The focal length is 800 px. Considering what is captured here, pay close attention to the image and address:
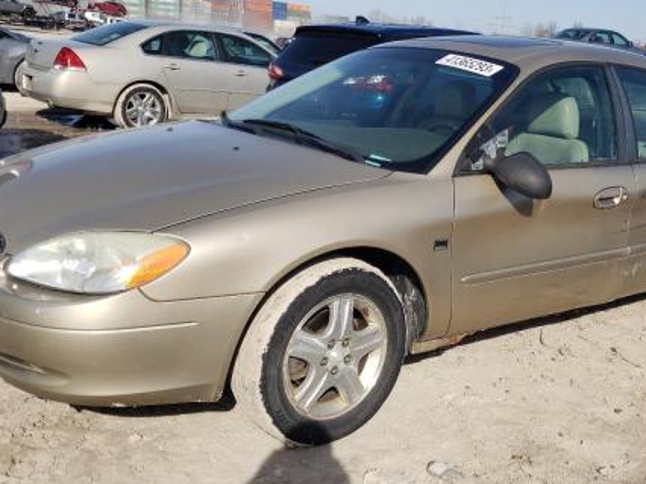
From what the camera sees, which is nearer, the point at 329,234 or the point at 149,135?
the point at 329,234

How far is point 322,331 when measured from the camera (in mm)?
3085

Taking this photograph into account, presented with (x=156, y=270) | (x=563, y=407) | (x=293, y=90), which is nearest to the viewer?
(x=156, y=270)

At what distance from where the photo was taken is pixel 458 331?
138 inches

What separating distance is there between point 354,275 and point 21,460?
1.34m

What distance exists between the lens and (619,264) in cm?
400

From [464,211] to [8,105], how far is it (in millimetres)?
10129

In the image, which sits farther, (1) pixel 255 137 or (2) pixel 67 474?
(1) pixel 255 137

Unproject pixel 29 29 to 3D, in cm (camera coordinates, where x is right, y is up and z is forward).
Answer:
(-1320, 958, 3646)

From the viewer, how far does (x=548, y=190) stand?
327cm

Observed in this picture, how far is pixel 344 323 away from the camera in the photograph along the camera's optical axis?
3.06m

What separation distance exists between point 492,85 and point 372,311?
49.6 inches

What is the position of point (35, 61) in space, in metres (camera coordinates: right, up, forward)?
(-3.52, 2.22, 9.93)

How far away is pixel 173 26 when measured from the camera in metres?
10.2

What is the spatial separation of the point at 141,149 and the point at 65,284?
988mm

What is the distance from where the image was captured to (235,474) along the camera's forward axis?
2.86m

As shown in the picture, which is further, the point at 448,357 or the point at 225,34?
the point at 225,34

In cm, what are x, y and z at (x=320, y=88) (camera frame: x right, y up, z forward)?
(-1, 80, 417)

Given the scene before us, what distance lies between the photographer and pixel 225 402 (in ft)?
11.0

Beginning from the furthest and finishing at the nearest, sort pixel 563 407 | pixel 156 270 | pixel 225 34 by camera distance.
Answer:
pixel 225 34 > pixel 563 407 > pixel 156 270

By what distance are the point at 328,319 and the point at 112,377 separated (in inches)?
32.3

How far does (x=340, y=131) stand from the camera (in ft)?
12.1

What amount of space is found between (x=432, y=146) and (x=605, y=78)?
4.02 ft
